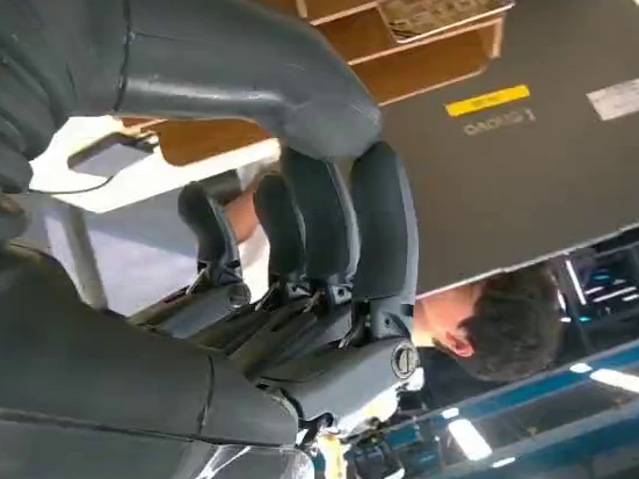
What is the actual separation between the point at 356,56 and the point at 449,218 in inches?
6.38

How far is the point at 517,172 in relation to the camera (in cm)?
37.6

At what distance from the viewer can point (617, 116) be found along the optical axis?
0.38 m

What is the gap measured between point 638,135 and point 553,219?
0.11 metres

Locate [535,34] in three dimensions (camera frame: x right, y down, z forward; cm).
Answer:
(19.0, -18.1, 42.6)

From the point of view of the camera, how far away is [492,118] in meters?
0.40

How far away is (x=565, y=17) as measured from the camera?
1.411 feet

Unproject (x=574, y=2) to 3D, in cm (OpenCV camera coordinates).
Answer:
(23.1, -21.5, 43.5)

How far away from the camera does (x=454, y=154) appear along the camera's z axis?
15.29 inches

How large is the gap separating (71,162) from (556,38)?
19.00 inches

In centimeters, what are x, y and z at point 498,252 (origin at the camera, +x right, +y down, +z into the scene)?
(13.0, 0.9, 35.3)

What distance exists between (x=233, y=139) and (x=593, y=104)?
29.8 centimetres

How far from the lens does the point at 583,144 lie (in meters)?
0.38

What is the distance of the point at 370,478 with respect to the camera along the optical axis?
6.931ft

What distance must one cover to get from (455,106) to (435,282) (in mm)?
154

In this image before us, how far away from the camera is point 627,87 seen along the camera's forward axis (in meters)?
0.39

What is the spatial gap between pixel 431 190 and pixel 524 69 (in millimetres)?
143

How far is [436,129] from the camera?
1.311ft
